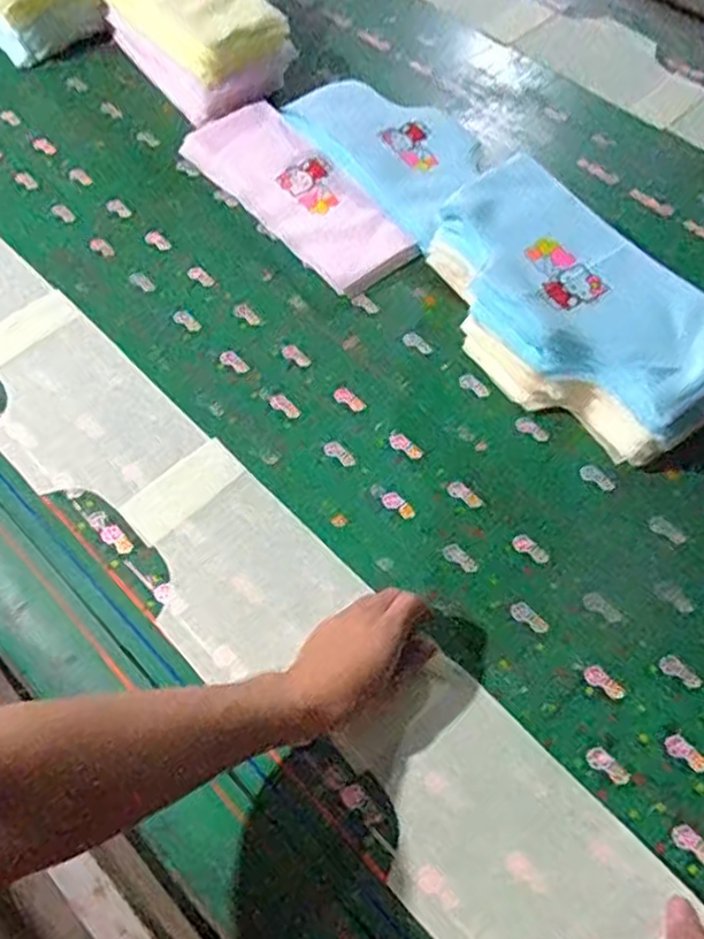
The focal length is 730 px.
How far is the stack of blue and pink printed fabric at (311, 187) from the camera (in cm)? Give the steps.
Edge pixels: (249, 105), (418, 253)
True size ~ 26.6 cm
Size in pixels = sqrt((418 - 249)**2 + (253 - 105)**2) = 225 px
Distance = focal length * true size / size in pixels = 730 * 26.6 / 225 = 86.3 cm
